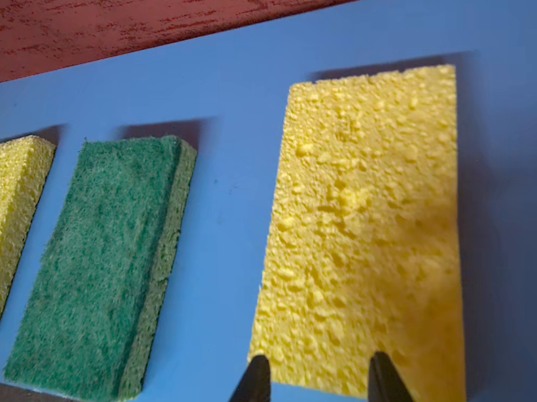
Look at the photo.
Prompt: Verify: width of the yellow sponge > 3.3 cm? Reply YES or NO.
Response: YES

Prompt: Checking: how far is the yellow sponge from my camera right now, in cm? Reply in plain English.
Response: Roughly 13.7 cm from the viewpoint.

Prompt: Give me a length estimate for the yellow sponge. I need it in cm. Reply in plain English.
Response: Looks like 11.8 cm.

